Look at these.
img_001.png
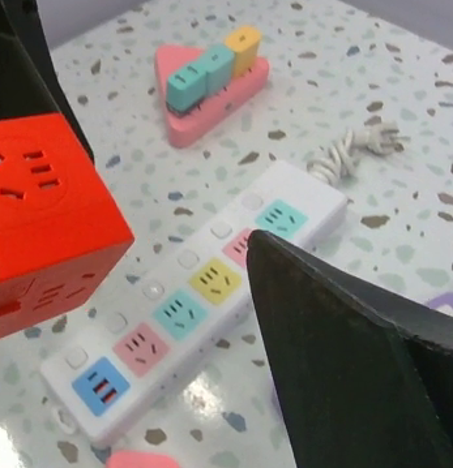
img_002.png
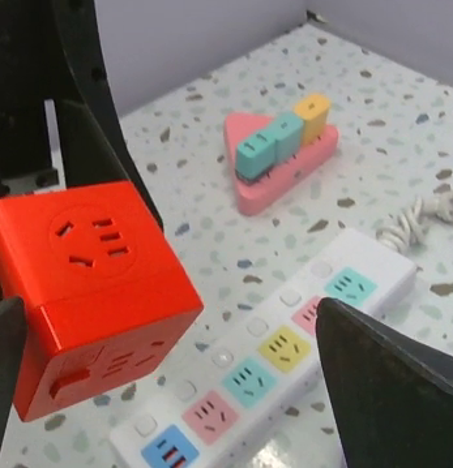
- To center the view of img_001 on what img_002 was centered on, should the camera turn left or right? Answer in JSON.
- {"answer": "left"}
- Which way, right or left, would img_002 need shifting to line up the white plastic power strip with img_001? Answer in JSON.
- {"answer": "left"}
